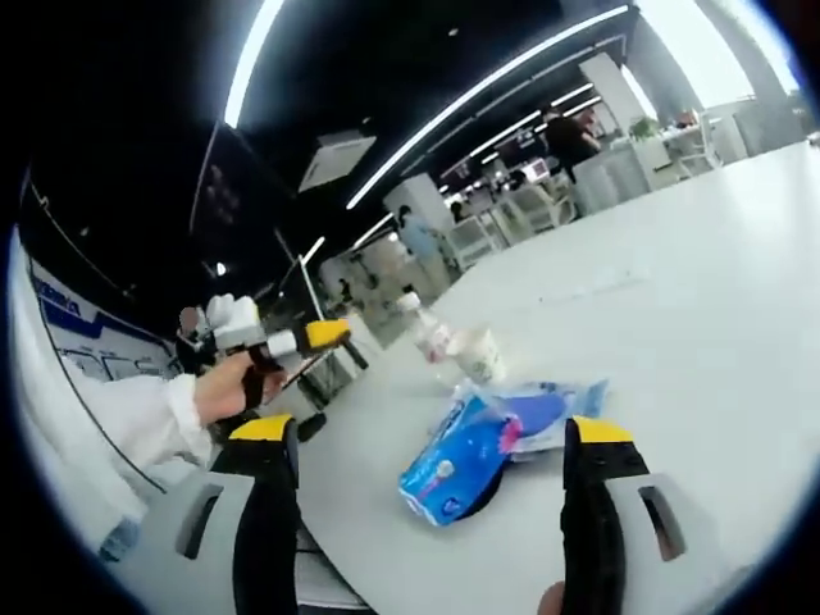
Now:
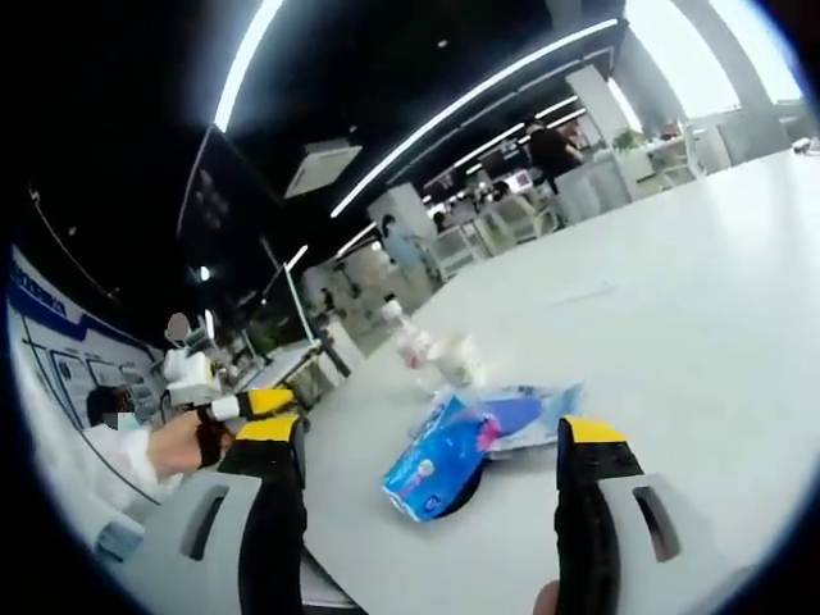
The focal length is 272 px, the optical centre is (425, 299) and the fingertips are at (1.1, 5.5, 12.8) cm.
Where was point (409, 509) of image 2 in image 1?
[426, 512]
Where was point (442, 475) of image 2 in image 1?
[462, 477]
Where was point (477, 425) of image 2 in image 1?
[499, 425]
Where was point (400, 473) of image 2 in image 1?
[418, 474]
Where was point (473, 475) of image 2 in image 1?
[494, 478]
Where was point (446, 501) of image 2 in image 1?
[465, 504]
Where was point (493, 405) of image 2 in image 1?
[515, 403]
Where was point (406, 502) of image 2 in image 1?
[424, 505]
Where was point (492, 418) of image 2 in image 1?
[514, 417]
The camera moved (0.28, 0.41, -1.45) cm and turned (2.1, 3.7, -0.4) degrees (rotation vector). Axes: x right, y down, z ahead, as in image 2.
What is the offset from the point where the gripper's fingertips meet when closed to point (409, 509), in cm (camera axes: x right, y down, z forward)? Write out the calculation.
Same point in image 1: (426, 512)
Lens distortion: too large to triangulate
Depth ≈ 21.0 cm
Right of the camera ≈ -1.6 cm
Down from the camera ≈ 20.8 cm
Offset = (right, down, depth) - fingertips = (-1.6, 20.8, 21.0) - (1.1, 5.5, 12.8) = (-2.7, 15.3, 8.2) cm
Would closing now pinch that exact spot? no
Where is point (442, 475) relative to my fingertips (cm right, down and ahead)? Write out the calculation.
Same point in image 1: (462, 477)
Lens distortion: large, but it has little effect on this depth
With the camera's turn undone = (462, 477) rotated by (-2.1, -3.7, 0.4) degrees = (444, 491)
Parallax in y = 491 - 475 = 16 px
Pixels from centre = 491 - 299 = 192 px
Depth = (focal length * move down - pixels from centre * move ahead) / parallax = (272 * 0.41 - 192 * (-1.45)) / 16 = (111.52 - (-278.4)) / 16 = 389.92 / 16 = 24.4 cm
Right of the camera ≈ 1.8 cm
Down from the camera ≈ 18.7 cm
Offset = (right, down, depth) - fingertips = (1.8, 18.7, 24.4) - (1.1, 5.5, 12.8) = (0.7, 13.2, 11.6) cm
Would closing now pinch that exact spot? no
